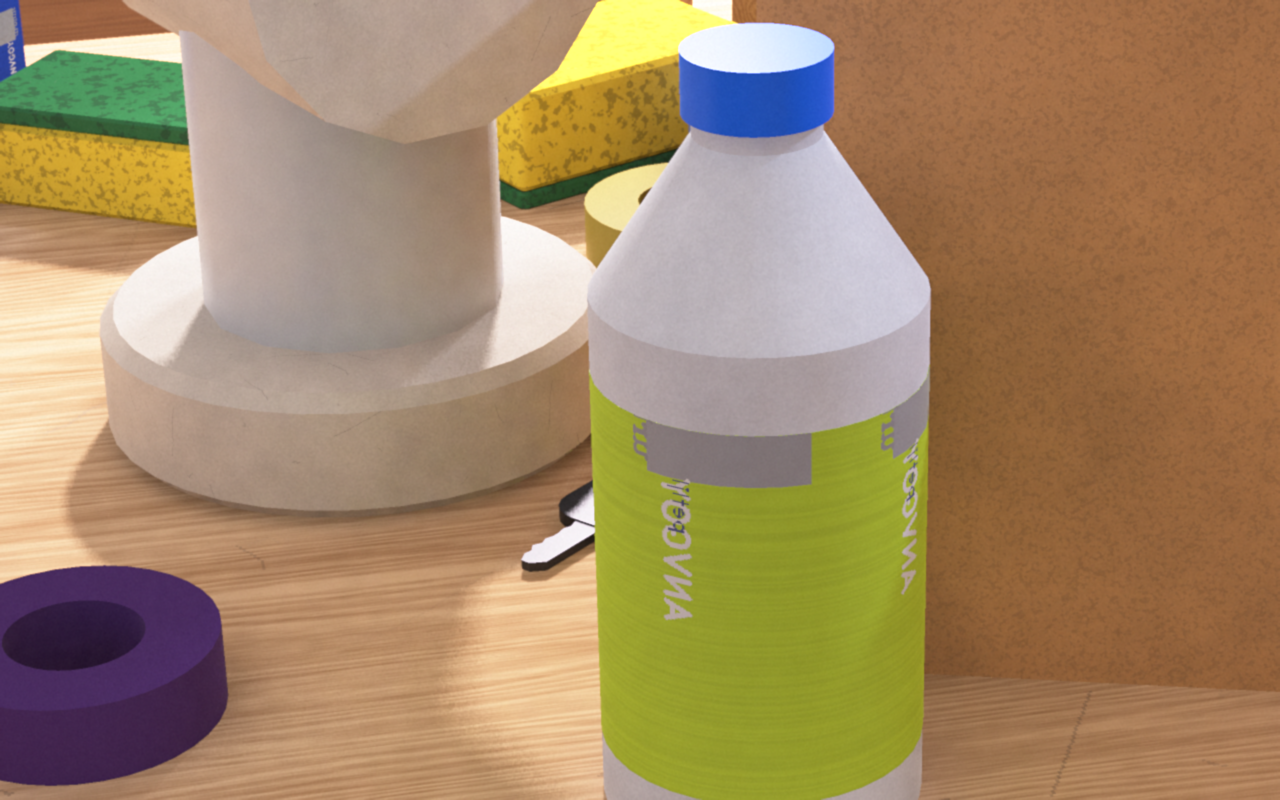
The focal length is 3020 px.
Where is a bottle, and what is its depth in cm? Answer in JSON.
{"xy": [760, 453], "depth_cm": 58.1}
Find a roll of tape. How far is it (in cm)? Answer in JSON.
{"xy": [113, 700], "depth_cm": 65.2}
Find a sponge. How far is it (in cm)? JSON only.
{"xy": [97, 138], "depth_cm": 95.0}
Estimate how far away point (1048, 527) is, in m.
0.671
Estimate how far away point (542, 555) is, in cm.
74.1
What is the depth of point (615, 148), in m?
0.972
